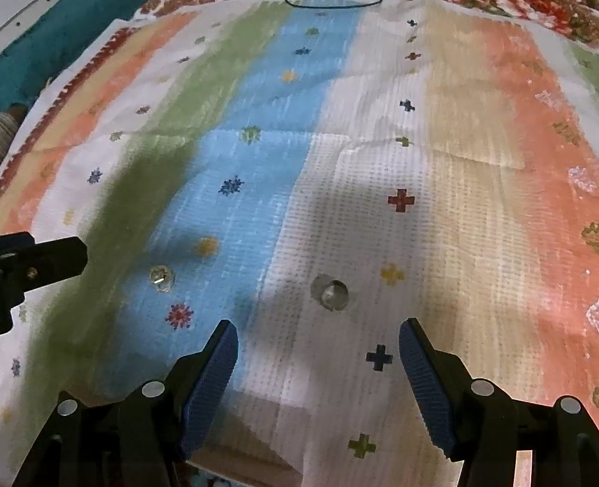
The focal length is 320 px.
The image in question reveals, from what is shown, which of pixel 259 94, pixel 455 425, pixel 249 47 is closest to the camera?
pixel 455 425

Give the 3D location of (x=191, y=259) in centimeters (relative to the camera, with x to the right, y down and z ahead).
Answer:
(-8.4, 1.2, 23.9)

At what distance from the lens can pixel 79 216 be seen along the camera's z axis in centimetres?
28.2

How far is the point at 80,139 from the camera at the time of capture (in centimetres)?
35.9

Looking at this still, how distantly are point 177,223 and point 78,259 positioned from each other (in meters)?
0.13

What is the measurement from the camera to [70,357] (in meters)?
0.20

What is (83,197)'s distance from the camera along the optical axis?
0.29m

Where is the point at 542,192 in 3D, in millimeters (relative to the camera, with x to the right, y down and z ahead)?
(209, -46, 214)

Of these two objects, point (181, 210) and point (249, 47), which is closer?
point (181, 210)

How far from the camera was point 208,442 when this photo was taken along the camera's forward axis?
0.566 ft

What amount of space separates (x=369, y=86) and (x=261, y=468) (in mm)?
341

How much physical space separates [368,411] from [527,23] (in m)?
0.67

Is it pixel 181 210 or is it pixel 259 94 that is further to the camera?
pixel 259 94

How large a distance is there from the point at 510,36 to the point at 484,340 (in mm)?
490

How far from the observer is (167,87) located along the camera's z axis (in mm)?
372

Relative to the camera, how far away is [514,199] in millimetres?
215

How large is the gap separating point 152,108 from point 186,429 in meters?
0.40

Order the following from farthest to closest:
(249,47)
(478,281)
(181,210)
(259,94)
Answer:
(249,47), (259,94), (181,210), (478,281)

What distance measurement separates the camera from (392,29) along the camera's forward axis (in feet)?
1.20

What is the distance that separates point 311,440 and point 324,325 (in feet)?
0.24

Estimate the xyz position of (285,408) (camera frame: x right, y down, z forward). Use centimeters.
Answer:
(-1.0, 10.1, 17.7)

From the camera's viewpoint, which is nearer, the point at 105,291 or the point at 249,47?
the point at 105,291

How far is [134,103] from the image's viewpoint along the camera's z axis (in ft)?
1.22
